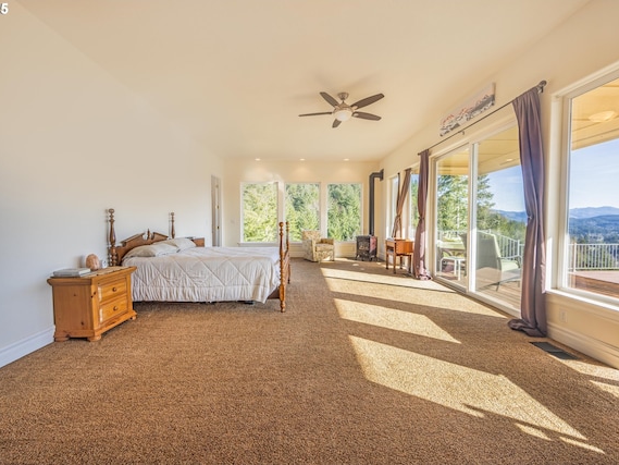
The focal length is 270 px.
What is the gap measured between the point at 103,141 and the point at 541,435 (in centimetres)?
463

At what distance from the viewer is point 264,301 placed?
11.5ft

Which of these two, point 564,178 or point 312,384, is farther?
point 564,178

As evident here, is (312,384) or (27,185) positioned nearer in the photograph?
(312,384)

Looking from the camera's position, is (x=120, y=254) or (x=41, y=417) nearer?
(x=41, y=417)

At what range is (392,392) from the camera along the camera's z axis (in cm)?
180

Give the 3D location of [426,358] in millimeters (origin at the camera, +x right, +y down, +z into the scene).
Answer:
(965, 1038, 2244)

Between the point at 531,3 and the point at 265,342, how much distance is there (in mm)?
3701

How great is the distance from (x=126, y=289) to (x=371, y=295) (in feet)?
10.4

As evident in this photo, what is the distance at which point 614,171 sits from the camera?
2344mm

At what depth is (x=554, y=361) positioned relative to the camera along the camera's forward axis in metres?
2.22

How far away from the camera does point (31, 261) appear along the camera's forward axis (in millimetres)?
2381

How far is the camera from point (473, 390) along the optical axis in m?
1.82

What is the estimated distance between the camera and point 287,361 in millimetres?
2203

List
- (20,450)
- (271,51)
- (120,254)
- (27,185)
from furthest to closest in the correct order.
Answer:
(120,254)
(271,51)
(27,185)
(20,450)

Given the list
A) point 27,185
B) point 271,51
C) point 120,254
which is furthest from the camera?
point 120,254

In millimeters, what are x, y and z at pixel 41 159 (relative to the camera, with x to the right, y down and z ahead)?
(-2456, -668, 2469)

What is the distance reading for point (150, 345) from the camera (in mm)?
2475

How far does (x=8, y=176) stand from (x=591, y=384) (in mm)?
4657

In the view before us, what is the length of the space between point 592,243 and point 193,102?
16.7 feet

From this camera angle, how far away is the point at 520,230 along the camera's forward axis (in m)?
3.20

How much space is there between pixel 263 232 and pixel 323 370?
250 inches

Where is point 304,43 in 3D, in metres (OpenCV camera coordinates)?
(-0.06, -1.90, 2.74)
